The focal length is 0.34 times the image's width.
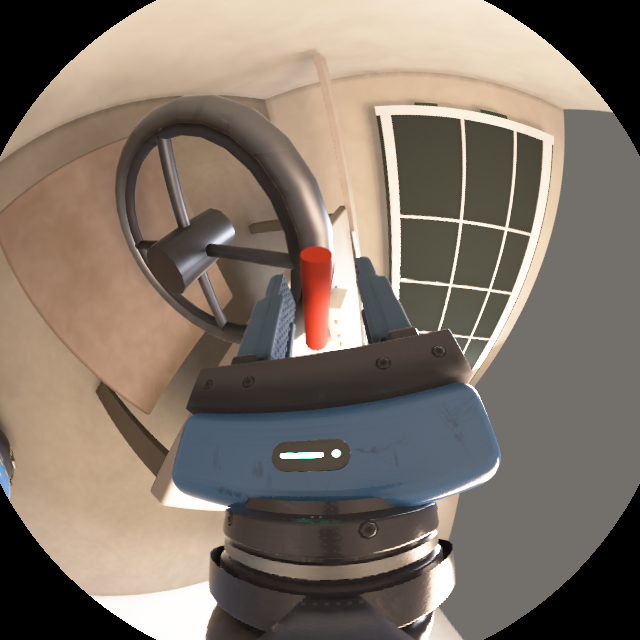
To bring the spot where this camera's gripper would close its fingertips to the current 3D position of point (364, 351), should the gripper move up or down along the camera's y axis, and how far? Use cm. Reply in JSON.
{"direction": "down", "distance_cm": 3.6}

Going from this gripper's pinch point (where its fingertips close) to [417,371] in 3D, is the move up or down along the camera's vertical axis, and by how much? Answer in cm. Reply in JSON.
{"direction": "down", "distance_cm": 4.1}

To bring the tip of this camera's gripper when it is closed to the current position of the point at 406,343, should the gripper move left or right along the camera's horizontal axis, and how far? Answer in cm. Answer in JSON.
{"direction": "right", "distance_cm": 2.5}

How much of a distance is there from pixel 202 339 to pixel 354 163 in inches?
71.70

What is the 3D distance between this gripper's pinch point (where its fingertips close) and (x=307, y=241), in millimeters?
39

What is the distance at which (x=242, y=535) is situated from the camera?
1.08 inches

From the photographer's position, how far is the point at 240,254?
206 mm

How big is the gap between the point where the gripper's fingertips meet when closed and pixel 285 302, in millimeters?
33

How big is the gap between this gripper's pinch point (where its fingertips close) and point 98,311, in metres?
0.444

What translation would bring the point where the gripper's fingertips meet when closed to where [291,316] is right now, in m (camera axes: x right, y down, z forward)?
(-0.021, 0.024, -0.007)

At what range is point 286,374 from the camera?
6.6 cm

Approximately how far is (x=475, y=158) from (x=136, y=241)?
77.81 inches

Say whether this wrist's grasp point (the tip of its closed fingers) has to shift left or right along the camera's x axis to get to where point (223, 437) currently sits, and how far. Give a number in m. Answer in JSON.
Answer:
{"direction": "left", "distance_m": 0.030}

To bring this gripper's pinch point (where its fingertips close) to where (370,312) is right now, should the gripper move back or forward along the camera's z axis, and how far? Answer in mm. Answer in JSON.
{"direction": "back", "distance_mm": 56}

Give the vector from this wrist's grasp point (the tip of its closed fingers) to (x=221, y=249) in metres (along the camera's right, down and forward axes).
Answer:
(-0.110, -0.051, 0.060)

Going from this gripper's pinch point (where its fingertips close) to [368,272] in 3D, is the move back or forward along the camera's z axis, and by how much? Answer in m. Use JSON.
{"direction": "back", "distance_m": 0.031}

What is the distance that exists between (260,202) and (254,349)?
1.796m

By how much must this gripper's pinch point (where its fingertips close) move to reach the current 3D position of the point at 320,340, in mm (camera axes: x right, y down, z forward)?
(-2, 43, 27)

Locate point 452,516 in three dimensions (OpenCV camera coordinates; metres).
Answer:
(2.100, 3.114, 1.941)

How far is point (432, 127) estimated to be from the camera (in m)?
0.975
